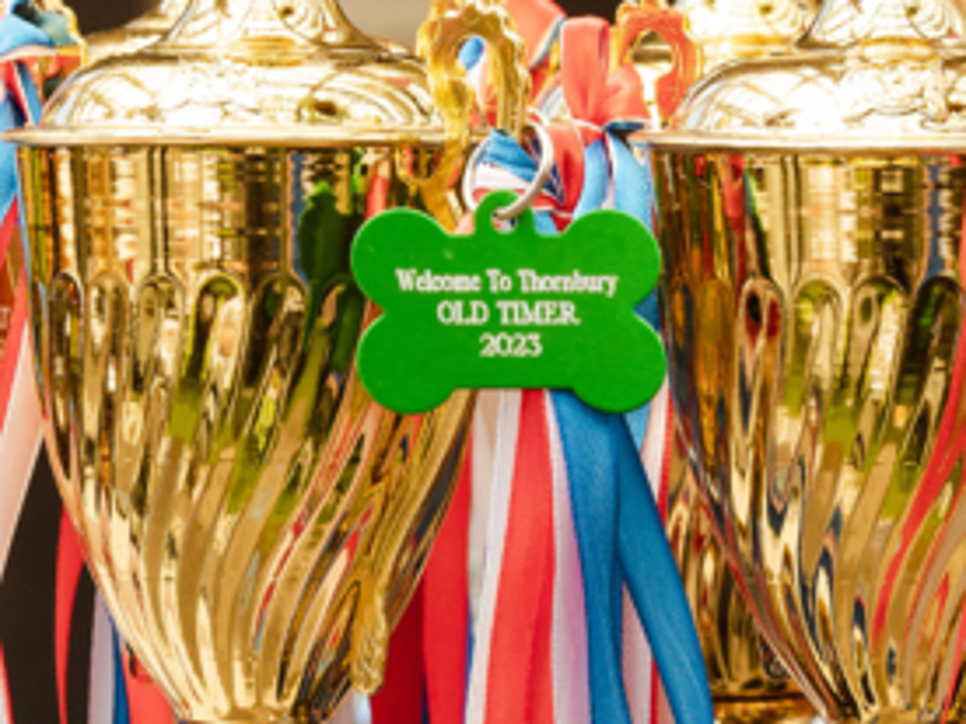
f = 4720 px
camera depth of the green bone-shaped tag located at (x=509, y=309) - 755 millimeters
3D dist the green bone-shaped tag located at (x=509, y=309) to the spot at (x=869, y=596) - 74 millimeters
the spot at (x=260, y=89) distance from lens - 748 millimeters
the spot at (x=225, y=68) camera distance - 752 millimeters
